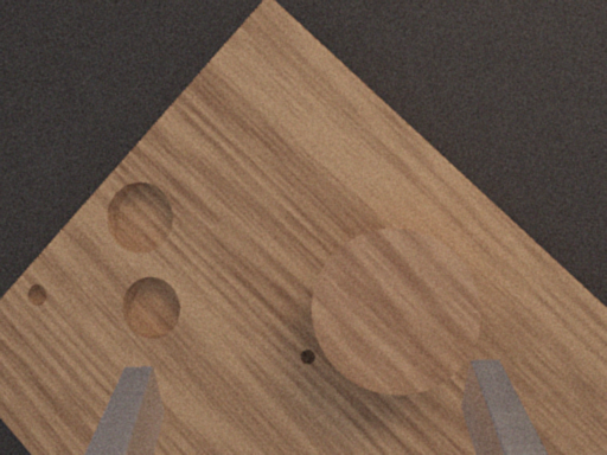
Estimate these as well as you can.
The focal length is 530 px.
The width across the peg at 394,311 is 1.9 inches.
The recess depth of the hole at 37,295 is 0.2 inches.
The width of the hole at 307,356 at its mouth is 0.2 inches.
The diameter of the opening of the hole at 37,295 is 0.3 inches.
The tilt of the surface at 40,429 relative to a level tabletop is 0 deg.
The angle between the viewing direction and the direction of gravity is 10 deg.
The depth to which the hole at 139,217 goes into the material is 0.3 inches.
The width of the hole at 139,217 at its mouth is 1.0 inches.
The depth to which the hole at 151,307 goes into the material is 0.3 inches.
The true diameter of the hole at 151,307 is 0.9 inches.
